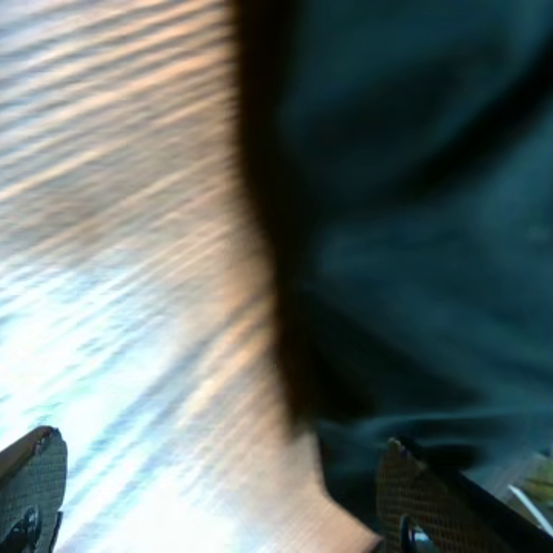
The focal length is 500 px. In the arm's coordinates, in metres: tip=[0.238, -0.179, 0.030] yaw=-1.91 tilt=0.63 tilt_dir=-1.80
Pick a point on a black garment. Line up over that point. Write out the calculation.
Black garment: at (492, 117)
Where the gripper would land: (121, 355)
Gap right in the image ≈ 0.082 m
Gap up in the image ≈ 0.059 m
Image right, in the arm's axes = (cos(yaw), sin(yaw)) = (cos(-1.91), sin(-1.91)) = (-0.333, -0.943)
Image up, in the arm's axes = (-sin(yaw), cos(yaw)) = (0.943, -0.333)
Move = gap right × image right + gap up × image up = 0.082 × (-0.333, -0.943) + 0.059 × (0.943, -0.333) = (0.028, -0.097) m
Goal = tip + move = (0.238, -0.179) + (0.028, -0.097) = (0.266, -0.276) m
Length of the move = √(0.028² + (-0.097)²) = 0.101 m
Lined up before moving (within 0.02 m)? 0.101 ≥ 0.02, so no
